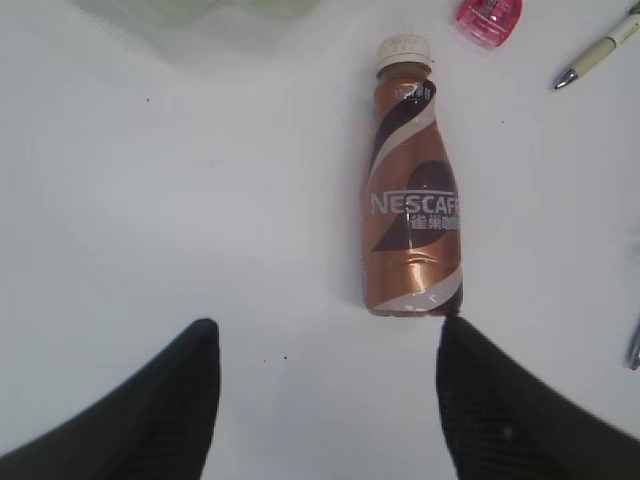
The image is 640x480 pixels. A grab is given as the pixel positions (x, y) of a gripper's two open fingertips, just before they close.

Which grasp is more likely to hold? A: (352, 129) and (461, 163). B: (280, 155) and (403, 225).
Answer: A

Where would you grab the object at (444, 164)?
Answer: [[344, 174], [458, 177]]

